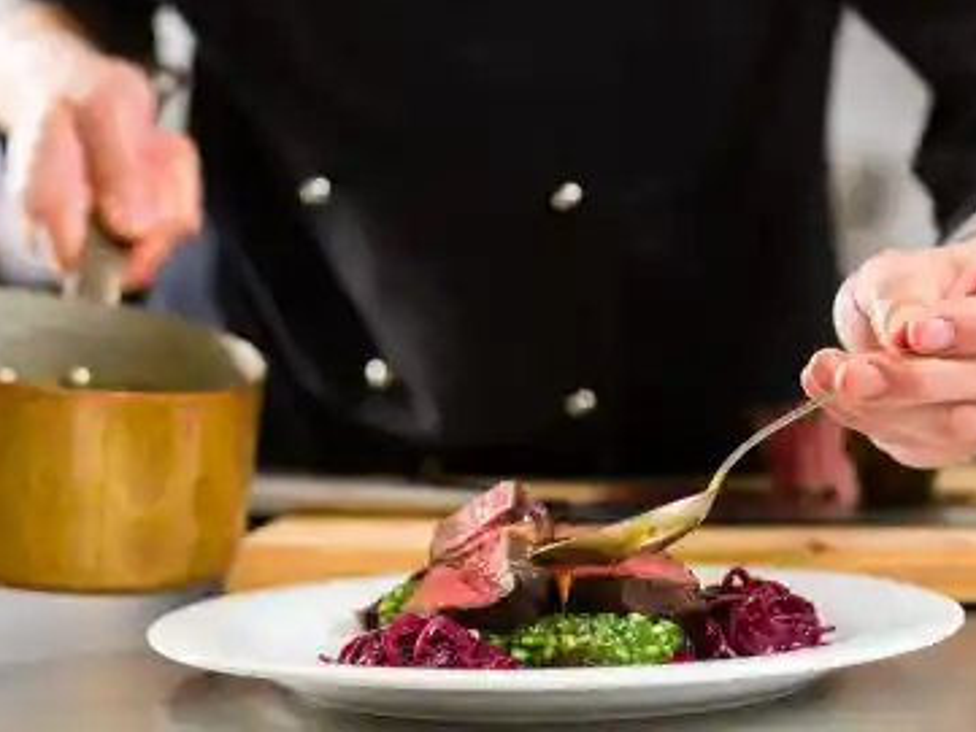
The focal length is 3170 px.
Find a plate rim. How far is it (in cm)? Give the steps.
Pixel: (569, 676)
Opposite edges: (155, 652), (958, 628)
Apparent span = √((958 − 155)² + (652 − 628)²) = 803 px
Physical span ≈ 26.4 cm
Distance = focal length × physical span / apparent span = 3170 × 26.4 / 803 = 104.2 cm
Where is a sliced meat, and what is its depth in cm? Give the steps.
Pixel: (488, 587)
Opposite edges: (412, 595), (552, 582)
Apparent span = √((552 − 412)² + (595 − 582)²) = 141 px
Physical span ≈ 4.9 cm
Distance = focal length × physical span / apparent span = 3170 × 4.9 / 141 = 110.2 cm
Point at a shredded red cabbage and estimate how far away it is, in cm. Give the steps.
Pixel: (423, 646)
Opposite edges: (347, 644), (517, 663)
Apparent span = √((517 − 347)² + (663 − 644)²) = 171 px
Physical span ≈ 5.8 cm
Distance = focal length × physical span / apparent span = 3170 × 5.8 / 171 = 107.5 cm
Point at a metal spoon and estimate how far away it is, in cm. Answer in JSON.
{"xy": [690, 506], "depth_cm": 112.8}
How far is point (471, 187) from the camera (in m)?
1.529
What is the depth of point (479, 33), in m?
1.505
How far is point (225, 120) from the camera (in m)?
1.583
